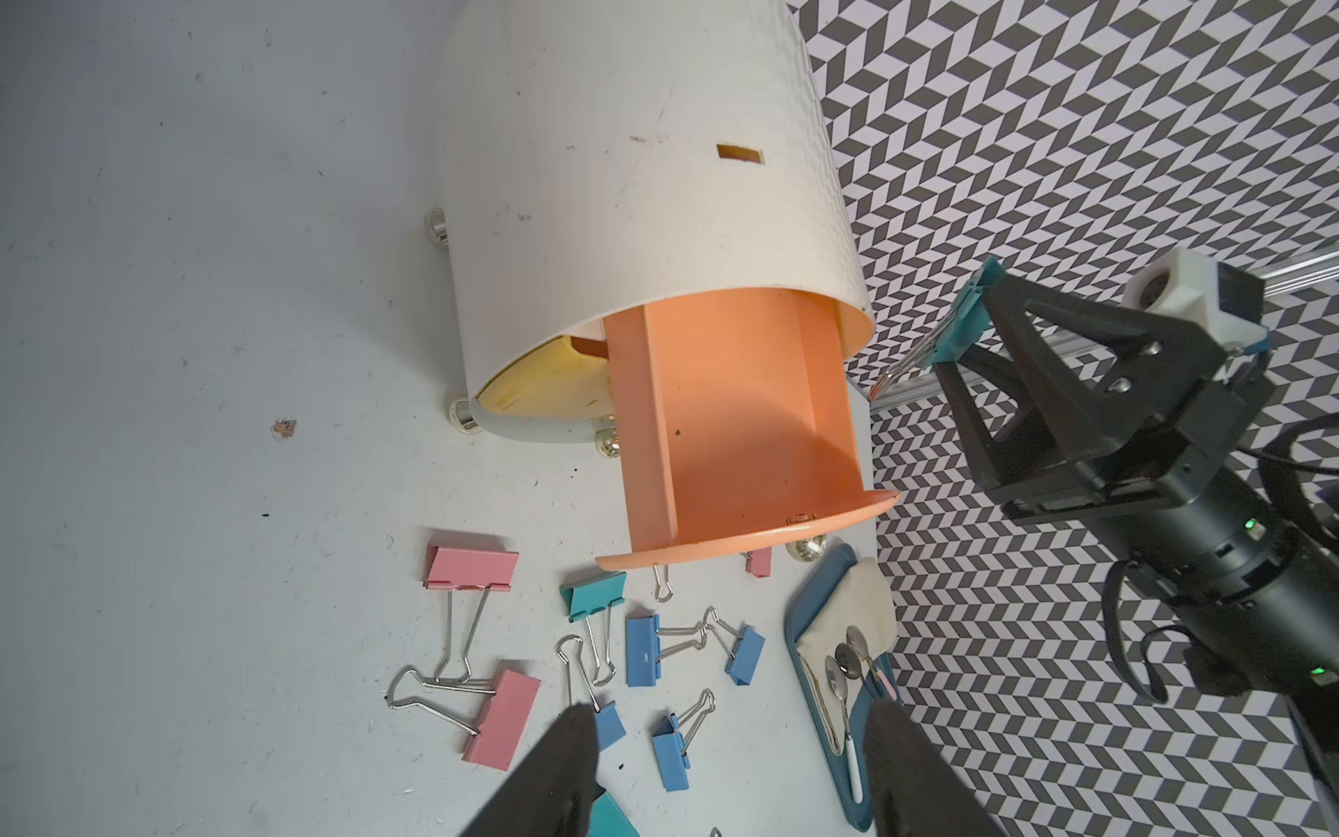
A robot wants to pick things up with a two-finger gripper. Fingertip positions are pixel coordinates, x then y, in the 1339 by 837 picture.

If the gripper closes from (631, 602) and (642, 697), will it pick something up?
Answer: Yes

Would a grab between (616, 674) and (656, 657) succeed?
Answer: Yes

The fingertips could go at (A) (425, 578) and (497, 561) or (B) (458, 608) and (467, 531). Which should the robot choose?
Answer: B

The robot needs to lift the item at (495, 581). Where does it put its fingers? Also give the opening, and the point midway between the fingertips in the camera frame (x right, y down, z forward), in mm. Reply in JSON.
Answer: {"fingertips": [[465, 607], [474, 534]], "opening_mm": 44, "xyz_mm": [-157, 80, 314]}

